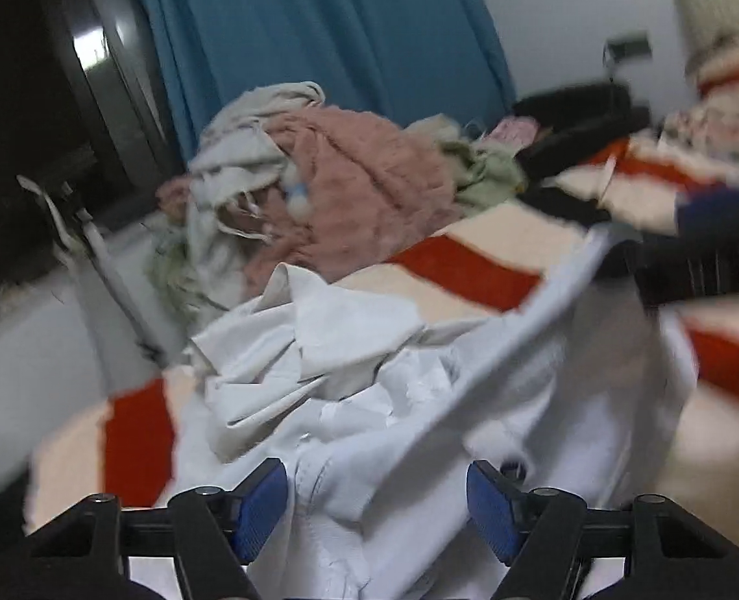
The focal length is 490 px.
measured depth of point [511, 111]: 2.01 meters
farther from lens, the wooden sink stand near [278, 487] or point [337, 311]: No wooden sink stand in view
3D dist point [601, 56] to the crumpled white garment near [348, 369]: 1.84 meters
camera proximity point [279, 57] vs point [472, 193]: Point [472, 193]
